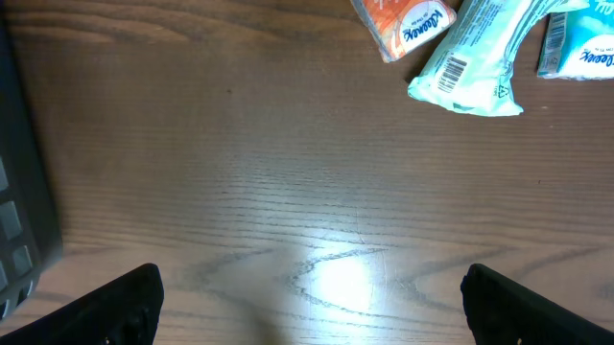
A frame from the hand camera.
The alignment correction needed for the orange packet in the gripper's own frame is 6.4 centimetres to the right and 7.2 centimetres up.
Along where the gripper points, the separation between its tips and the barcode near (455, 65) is 15.7 centimetres.
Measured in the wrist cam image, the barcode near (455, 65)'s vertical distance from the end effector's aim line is 4.5 centimetres up.
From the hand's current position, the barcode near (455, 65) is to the right.
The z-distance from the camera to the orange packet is 20.8 centimetres.
